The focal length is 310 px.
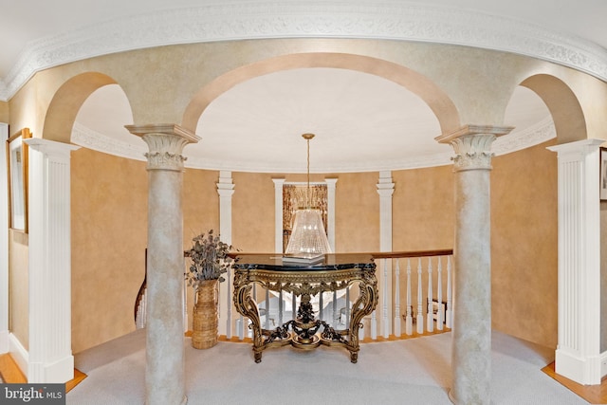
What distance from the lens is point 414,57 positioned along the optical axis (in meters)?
2.14

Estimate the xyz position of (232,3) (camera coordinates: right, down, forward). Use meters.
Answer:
(-0.46, -1.31, 2.04)

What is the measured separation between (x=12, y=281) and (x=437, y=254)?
4389 millimetres

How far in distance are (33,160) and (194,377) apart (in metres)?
2.25

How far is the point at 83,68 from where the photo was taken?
2.34 meters

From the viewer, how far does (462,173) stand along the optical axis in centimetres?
222

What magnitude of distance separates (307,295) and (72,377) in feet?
6.76

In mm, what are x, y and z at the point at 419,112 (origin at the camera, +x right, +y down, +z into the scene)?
(1274, -988, 3402)

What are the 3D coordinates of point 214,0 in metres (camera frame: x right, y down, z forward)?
(-0.58, -1.32, 2.02)

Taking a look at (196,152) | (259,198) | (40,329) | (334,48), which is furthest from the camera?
(259,198)

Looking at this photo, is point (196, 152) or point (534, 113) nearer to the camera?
point (534, 113)

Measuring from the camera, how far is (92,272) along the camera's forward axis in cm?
409

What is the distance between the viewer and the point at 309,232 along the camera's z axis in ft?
10.5

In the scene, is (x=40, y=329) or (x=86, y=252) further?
(x=86, y=252)

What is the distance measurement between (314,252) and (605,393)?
100 inches

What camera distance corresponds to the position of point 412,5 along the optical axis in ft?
6.73

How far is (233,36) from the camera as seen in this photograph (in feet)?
6.86

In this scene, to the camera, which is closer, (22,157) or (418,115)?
(22,157)

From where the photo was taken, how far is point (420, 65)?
7.03ft

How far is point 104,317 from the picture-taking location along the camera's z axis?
4.25 m

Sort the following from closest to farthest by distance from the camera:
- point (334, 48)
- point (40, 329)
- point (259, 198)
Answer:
1. point (334, 48)
2. point (40, 329)
3. point (259, 198)

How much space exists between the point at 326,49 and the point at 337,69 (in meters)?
0.45

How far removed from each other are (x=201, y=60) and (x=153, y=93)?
0.40 metres
